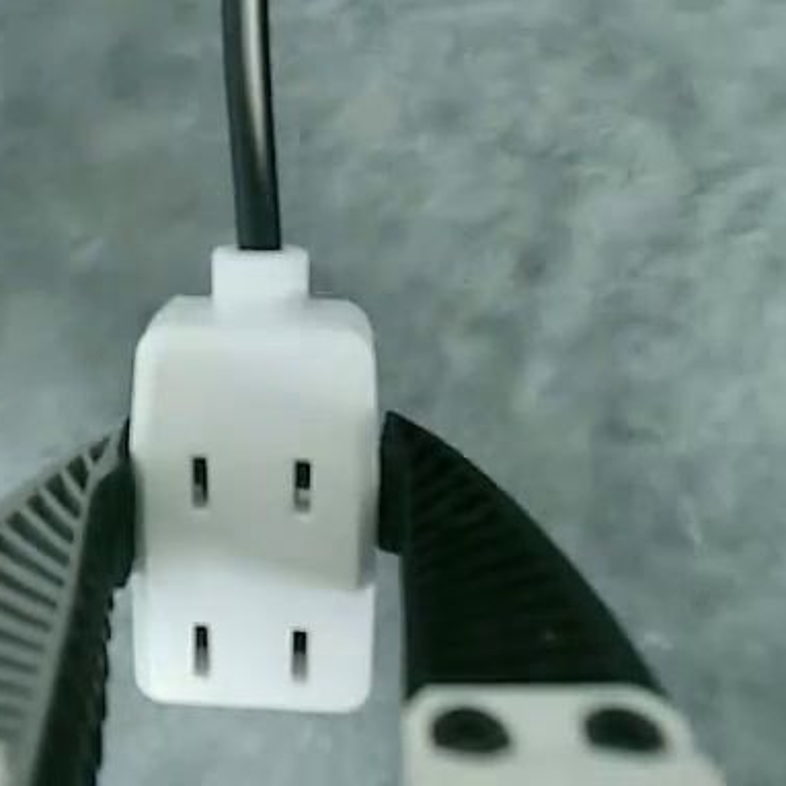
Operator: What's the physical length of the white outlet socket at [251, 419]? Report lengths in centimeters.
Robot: 5.9 cm
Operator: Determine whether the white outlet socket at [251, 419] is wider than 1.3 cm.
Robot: yes
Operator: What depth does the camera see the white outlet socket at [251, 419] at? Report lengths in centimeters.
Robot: 11.3 cm
